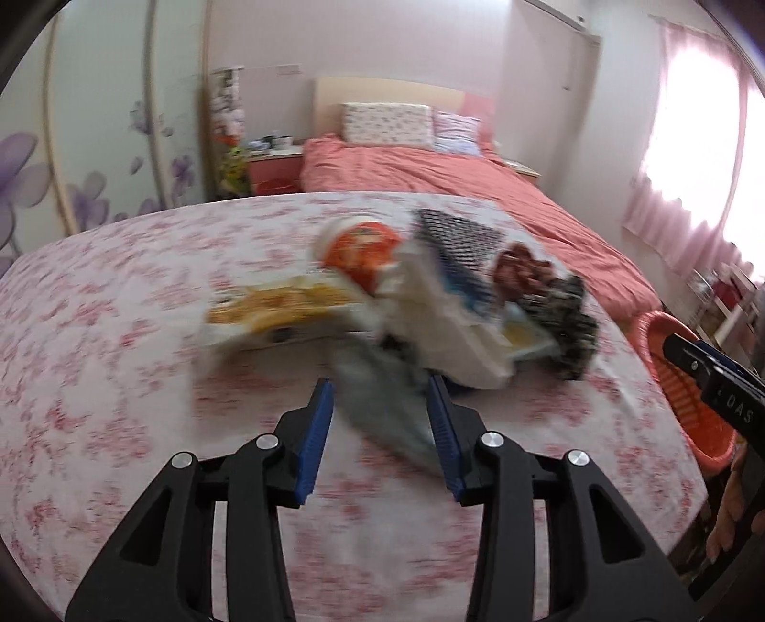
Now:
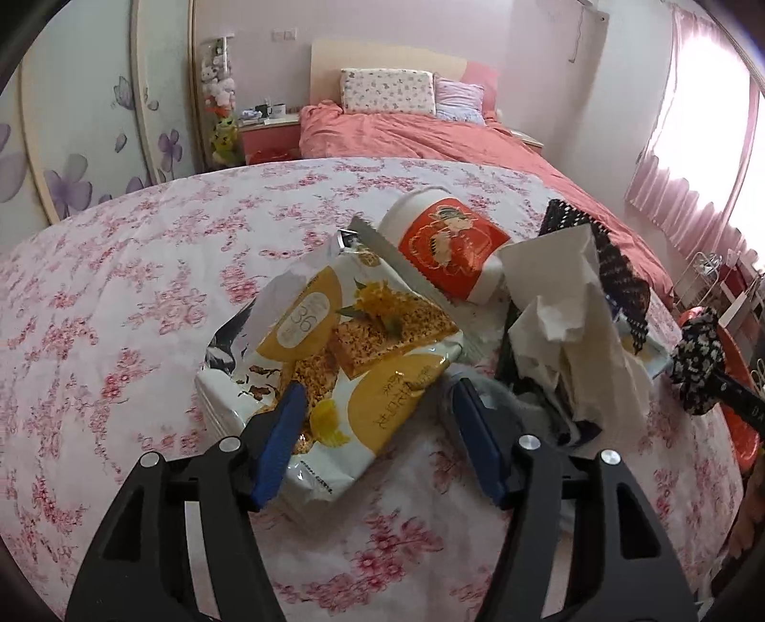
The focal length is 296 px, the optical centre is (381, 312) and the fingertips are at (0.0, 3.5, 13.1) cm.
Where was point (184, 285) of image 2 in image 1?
[185, 281]
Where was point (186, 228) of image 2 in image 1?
[188, 244]
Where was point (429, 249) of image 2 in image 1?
[343, 258]
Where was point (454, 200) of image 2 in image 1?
[375, 223]
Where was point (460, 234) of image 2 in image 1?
[367, 246]
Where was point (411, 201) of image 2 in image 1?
[336, 228]
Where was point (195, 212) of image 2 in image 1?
[196, 233]
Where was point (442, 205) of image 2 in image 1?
[362, 227]
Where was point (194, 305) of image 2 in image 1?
[190, 292]
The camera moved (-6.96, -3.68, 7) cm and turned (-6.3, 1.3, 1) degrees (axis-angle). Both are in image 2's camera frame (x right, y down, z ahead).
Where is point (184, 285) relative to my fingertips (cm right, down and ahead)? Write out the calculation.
Same point in image 1: (185, 281)
Lens distortion: significant, but it mostly cancels in the depth
Without the rotation = (185, 281) rotated by (6.3, -1.3, -1) degrees = (171, 250)
Parallax in y = 250 − 285 = -35 px
Pixels from centre = 250 − 312 = -62 px
Depth = (focal length × move down − pixels from centre × move ahead) / parallax = (296 × (-3.68) − (-62) × 7) / (-35) = (-1089.28 − (-434)) / (-35) = -655.28 / (-35) = 18.7 cm
Right of the camera ≈ -14.8 cm
Down from the camera ≈ -2.0 cm
Offset = (right, down, depth) − fingertips = (-14.8, -2.0, 18.7) − (0.0, 3.5, 13.1) = (-14.8, -5.5, 5.6) cm
Between the fingers? no
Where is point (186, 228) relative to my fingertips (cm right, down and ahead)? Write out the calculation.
Same point in image 1: (188, 244)
Lens distortion: significant, but it mostly cancels in the depth
Without the rotation = (188, 244) rotated by (6.3, -1.3, -1) degrees = (170, 211)
Parallax in y = 211 − 228 = -17 px
Pixels from centre = 211 − 312 = -101 px
Depth = (focal length × move down − pixels from centre × move ahead) / parallax = (296 × (-3.68) − (-101) × 7) / (-17) = (-1089.28 − (-707)) / (-17) = -382.28 / (-17) = 22.5 cm
Right of the camera ≈ -18.2 cm
Down from the camera ≈ -7.8 cm
Offset = (right, down, depth) − fingertips = (-18.2, -7.8, 22.5) − (0.0, 3.5, 13.1) = (-18.2, -11.3, 9.4) cm
Between the fingers? no
